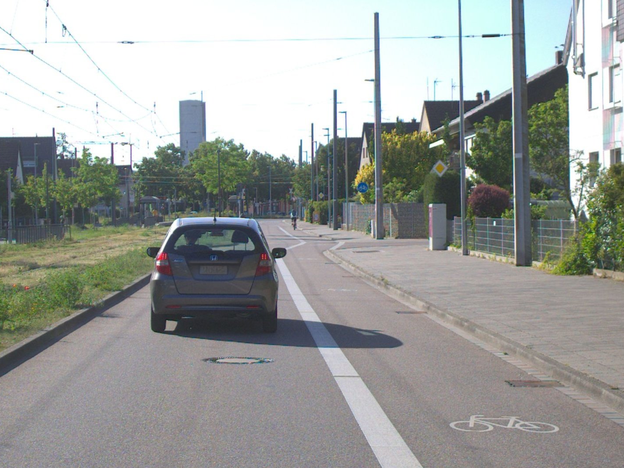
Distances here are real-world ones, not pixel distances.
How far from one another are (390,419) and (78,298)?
40.5 feet

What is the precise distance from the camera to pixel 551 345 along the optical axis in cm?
1698

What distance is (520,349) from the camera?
1705 cm

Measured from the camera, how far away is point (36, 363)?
1536 centimetres

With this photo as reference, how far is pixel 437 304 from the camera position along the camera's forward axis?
25.6 meters

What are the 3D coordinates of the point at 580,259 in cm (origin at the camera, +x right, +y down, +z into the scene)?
(603, 56, 3401)

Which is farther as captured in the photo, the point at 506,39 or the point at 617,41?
the point at 617,41

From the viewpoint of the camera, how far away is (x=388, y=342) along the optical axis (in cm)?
1882

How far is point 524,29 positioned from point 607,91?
16.6 meters

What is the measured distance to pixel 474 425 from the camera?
36.8 ft

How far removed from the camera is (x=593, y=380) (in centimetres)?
1349

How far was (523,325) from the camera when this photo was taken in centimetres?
2018

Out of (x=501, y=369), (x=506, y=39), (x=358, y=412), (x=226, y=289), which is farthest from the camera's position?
(x=506, y=39)

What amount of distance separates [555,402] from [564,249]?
24.0m

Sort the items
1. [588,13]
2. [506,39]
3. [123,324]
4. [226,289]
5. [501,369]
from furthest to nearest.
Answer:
[588,13] > [506,39] > [123,324] > [226,289] > [501,369]

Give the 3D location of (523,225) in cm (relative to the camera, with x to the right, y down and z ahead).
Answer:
(577, -24, 4129)

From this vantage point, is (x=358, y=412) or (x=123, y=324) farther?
(x=123, y=324)

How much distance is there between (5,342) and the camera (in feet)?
53.1

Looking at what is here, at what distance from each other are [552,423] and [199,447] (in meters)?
2.92

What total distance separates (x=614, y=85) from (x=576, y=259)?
63.9ft

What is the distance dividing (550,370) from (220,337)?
525 cm

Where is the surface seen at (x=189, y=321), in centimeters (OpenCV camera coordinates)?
(-157, 111, 1927)

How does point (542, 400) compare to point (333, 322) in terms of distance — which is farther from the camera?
point (333, 322)
